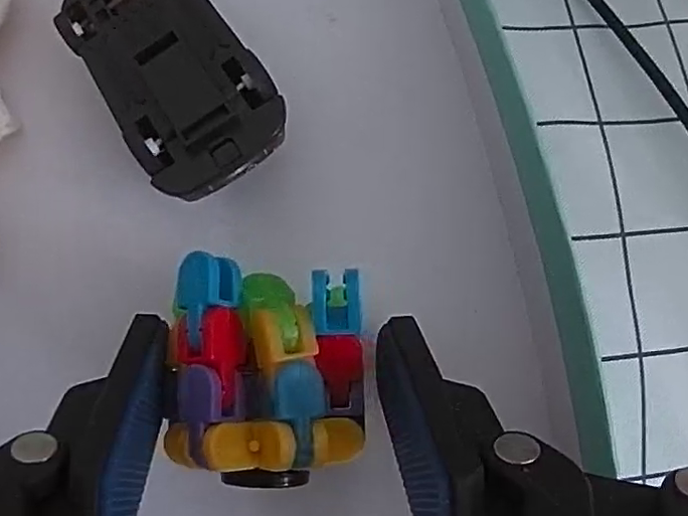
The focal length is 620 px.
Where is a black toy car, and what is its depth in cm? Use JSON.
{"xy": [197, 107], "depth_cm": 13.1}
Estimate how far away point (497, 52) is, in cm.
12.4
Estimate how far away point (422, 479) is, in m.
0.079
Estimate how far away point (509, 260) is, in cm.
13.3
